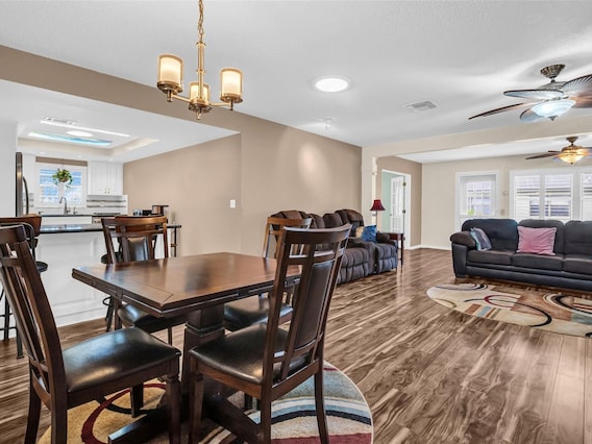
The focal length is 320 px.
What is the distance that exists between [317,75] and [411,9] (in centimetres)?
120

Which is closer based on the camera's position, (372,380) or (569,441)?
(569,441)

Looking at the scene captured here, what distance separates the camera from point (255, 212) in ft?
15.6

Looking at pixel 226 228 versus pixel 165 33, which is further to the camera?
pixel 226 228

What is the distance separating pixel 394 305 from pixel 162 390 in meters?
2.70

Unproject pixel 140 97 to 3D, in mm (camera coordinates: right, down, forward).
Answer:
(-1691, -1352, 3539)

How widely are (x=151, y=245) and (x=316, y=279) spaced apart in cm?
170

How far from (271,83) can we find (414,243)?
6.94 metres

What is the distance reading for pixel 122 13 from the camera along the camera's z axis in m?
2.23

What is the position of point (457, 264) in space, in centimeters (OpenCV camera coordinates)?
(270, 71, 543)

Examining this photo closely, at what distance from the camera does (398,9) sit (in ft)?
7.12

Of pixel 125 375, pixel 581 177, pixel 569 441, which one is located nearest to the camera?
pixel 125 375

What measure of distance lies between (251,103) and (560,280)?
4.92 m

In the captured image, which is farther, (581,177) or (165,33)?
(581,177)

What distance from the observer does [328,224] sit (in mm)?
5731

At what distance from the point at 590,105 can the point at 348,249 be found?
3313 mm

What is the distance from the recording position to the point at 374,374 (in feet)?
7.38

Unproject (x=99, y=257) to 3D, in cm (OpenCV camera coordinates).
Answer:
(-207, 38, 344)

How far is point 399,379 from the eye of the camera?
219 cm

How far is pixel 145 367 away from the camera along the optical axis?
1.34 m

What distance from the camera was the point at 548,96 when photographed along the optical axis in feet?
9.06

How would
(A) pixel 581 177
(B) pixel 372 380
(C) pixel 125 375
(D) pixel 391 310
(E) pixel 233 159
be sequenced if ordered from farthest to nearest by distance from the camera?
(A) pixel 581 177, (E) pixel 233 159, (D) pixel 391 310, (B) pixel 372 380, (C) pixel 125 375

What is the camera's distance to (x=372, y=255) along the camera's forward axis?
17.9ft
